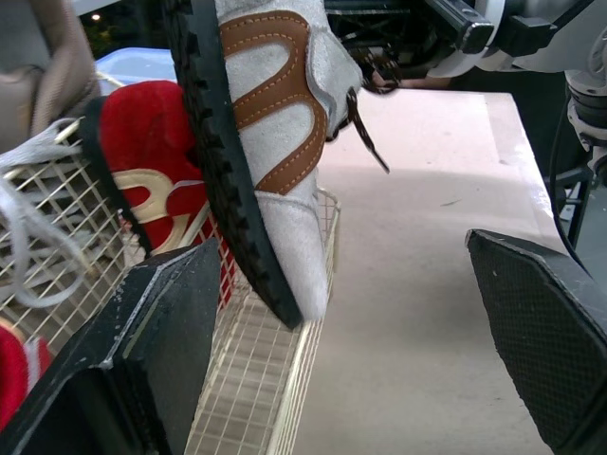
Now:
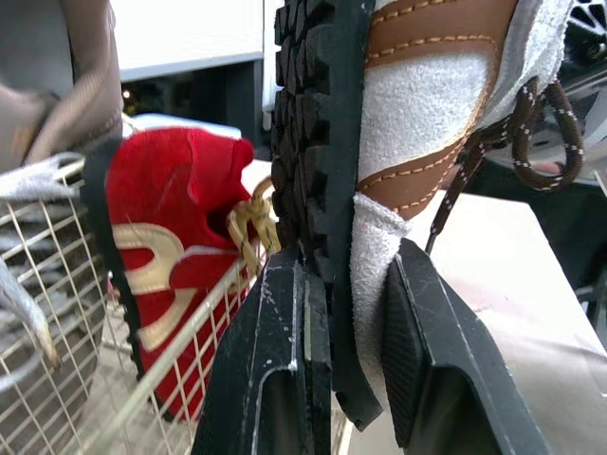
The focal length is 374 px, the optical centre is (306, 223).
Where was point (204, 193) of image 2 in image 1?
[179, 138]
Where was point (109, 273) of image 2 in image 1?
[119, 210]
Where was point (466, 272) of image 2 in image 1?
[442, 170]
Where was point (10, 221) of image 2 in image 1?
[32, 180]
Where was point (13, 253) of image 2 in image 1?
[41, 204]
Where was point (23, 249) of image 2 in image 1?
[47, 201]
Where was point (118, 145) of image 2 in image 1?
[101, 105]
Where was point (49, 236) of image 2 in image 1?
[64, 188]
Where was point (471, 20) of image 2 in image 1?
moved
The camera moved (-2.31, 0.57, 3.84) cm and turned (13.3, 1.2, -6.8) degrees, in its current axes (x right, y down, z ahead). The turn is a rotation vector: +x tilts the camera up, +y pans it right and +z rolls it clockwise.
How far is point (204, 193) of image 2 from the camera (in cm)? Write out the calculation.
Same point in image 1: (179, 138)
Lens distortion: small
Corrected for the turn = (179, 138) rotated by (-13.3, -1.2, 6.8) degrees = (180, 211)
Shift in x = 180 - 204 = -24 px
Pixels from centre = 180 - 306 = -126 px
Depth = (focal length × move right - pixels from centre × move ahead) / shift = (374 × (-2.31) - (-126) × 3.84) / (-24) = (-863.94 - (-483.84)) / (-24) = -380.1 / (-24) = 15.8 cm
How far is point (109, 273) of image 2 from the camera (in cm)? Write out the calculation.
Same point in image 1: (119, 210)
Lens distortion: small
Corrected for the turn = (119, 210) rotated by (-13.3, -1.2, 6.8) degrees = (104, 275)
Shift in x = 104 - 109 = -5 px, too small to triangulate
Depth ≈ 17.7 cm
